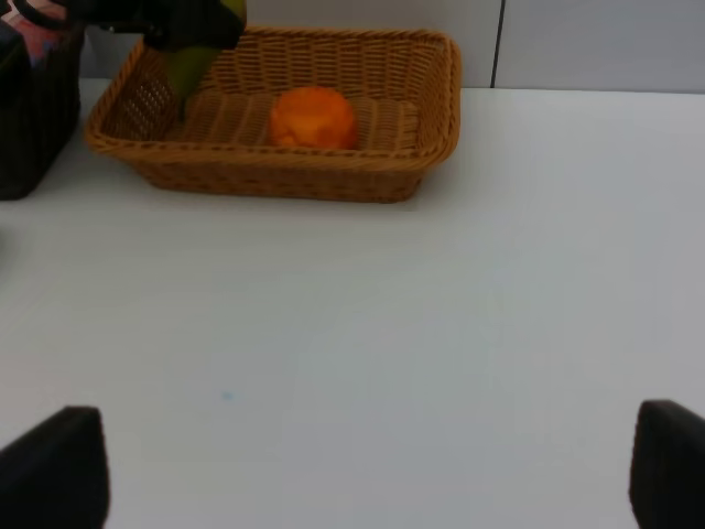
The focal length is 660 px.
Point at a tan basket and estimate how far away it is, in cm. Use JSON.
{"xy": [398, 76], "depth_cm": 63.0}
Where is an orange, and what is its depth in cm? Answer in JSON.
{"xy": [312, 116], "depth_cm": 53.3}
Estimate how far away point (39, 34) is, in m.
0.561
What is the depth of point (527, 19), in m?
0.616
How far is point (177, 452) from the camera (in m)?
0.408
